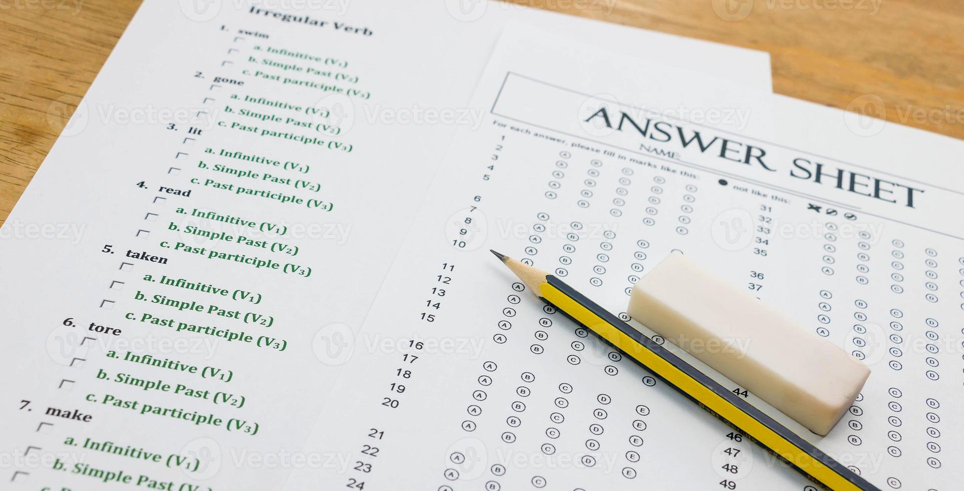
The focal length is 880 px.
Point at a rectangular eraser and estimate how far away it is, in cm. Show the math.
Location: (748, 341)
Opposite edges: (640, 280), (852, 403)
Apparent span = √((852 − 640)² + (403 − 280)²) = 245 px
Real span ≈ 5.3 cm
Depth = focal length × real span ÷ apparent span = 880 × 5.3 ÷ 245 = 19.0 cm
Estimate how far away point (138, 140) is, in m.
0.226
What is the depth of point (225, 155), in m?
0.226
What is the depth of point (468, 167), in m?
0.228
